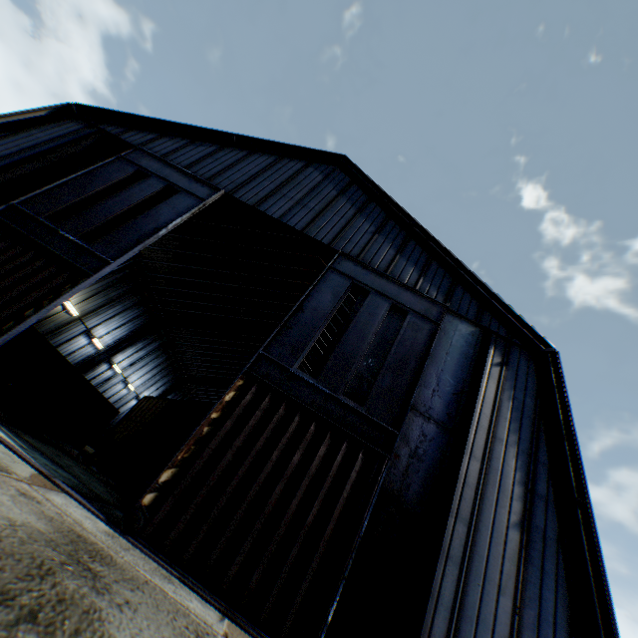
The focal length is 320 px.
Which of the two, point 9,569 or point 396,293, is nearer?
point 9,569

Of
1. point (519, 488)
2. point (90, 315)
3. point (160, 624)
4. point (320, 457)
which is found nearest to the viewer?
point (160, 624)

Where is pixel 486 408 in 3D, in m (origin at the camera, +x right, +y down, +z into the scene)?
(5.22, 2.77, 9.91)

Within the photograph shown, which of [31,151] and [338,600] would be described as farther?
[31,151]

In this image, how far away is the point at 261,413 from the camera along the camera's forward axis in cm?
848

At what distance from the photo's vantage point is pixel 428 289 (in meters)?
12.5

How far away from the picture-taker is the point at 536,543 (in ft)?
26.1

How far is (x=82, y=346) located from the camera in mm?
24438

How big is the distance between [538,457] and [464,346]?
150 inches

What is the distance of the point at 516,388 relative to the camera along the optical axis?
10.5m

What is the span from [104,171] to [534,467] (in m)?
18.3

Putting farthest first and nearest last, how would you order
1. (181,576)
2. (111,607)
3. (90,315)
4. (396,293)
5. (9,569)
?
(90,315), (396,293), (181,576), (111,607), (9,569)

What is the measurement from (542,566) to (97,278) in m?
14.5

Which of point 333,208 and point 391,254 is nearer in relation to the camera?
point 391,254

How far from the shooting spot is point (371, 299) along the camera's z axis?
11.4 meters

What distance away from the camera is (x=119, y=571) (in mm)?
4398

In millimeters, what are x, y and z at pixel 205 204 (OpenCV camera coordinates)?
(-4569, -4610, 12883)

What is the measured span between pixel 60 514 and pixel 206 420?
336 centimetres

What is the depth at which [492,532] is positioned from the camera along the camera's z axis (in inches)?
312

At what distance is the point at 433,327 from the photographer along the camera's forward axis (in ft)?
36.7

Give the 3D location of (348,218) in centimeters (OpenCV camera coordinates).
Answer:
(131, -445, 1416)

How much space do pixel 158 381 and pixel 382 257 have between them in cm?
3189

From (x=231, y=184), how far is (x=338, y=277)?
22.2 ft
